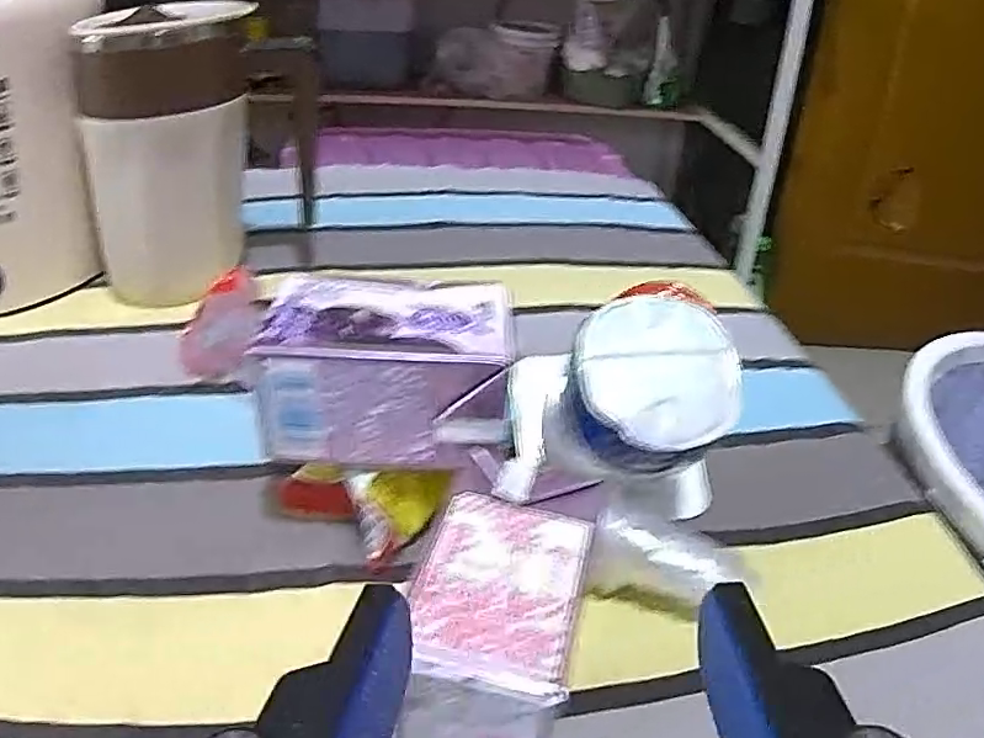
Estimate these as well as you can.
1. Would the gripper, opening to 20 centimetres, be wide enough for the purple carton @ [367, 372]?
yes
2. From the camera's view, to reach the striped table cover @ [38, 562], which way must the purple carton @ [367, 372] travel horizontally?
left
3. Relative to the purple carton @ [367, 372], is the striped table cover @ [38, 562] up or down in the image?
down
